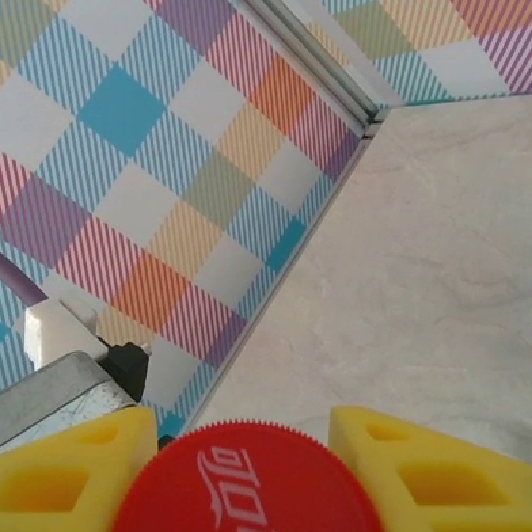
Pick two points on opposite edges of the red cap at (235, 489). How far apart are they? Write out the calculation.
Real span: about 2.9 cm
Edges: (129, 489), (363, 489)
Span in pixels = 363 - 129 = 234 px
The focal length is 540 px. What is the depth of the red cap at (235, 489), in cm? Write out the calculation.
Distance = focal length * real span / span in pixels = 540 * 2.9 / 234 = 6.7 cm
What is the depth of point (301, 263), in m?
0.725
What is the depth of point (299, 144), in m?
0.823
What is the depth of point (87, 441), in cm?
7.8
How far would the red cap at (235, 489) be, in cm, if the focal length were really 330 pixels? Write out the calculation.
Distance = focal length * real span / span in pixels = 330 * 2.9 / 234 = 4.1 cm
